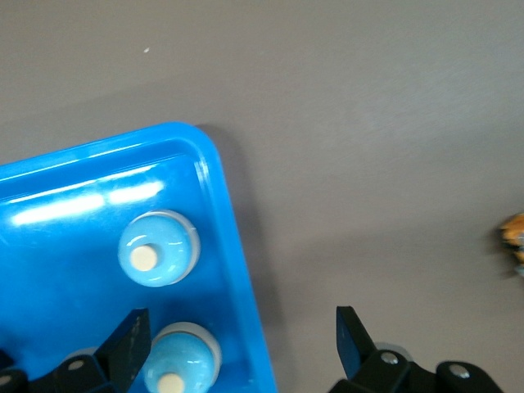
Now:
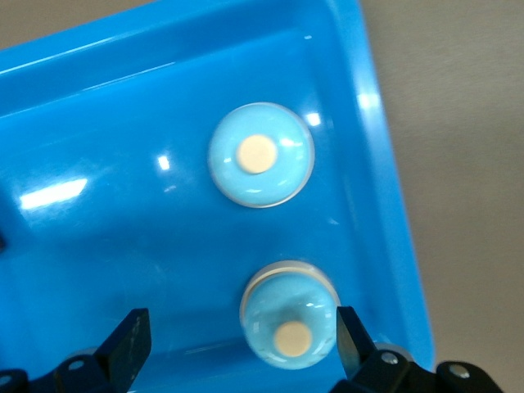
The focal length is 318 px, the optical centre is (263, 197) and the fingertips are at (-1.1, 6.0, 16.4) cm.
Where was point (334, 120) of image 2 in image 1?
[212, 217]
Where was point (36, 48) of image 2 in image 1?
out of view
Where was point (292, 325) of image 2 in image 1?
[171, 375]
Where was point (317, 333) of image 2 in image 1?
[190, 380]
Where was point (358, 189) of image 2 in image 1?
[229, 272]
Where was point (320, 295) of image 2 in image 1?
[196, 352]
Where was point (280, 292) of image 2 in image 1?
[166, 349]
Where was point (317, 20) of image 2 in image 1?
[193, 151]
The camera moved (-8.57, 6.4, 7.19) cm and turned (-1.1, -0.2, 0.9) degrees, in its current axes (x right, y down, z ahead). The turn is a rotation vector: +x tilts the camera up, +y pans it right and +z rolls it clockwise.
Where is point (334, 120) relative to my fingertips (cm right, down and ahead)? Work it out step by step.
Same point in image 1: (212, 217)
Lens distortion: small
With the camera's turn undone = (212, 217) rotated by (1.1, 0.2, -0.9) degrees = (213, 212)
Shift in x = 213 - 334 = -121 px
Pixels from centre = 213 - 263 = -50 px
Depth = (focal length * move right - pixels from centre * move ahead) / shift = (318 * (-8.57) - (-50) * 7.19) / (-121) = (-2725.26 - (-359.5)) / (-121) = -2365.76 / (-121) = 19.6 cm
Right of the camera = (x - centre x) * depth / focal length = (334 - 263) * 19.6 / 318 = 4.4 cm
Down from the camera = (y - centre y) * depth / focal length = (120 - 197) * 19.6 / 318 = -4.7 cm
Offset = (right, down, depth) - fingertips = (4.4, -4.7, 19.6) - (-1.1, 6.0, 16.4) = (5.5, -10.7, 3.2) cm
If I closed now, would that point be between the fingertips? no
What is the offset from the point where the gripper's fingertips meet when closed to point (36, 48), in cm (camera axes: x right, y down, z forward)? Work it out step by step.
Same point in image 1: out of view, so can't triangulate
Depth ≈ 17.8 cm
Right of the camera ≈ -12.9 cm
Down from the camera ≈ -8.5 cm
Offset = (right, down, depth) - fingertips = (-12.9, -8.5, 17.8) - (-1.1, 6.0, 16.4) = (-11.8, -14.5, 1.4) cm
If I closed now, would that point be between the fingertips? no
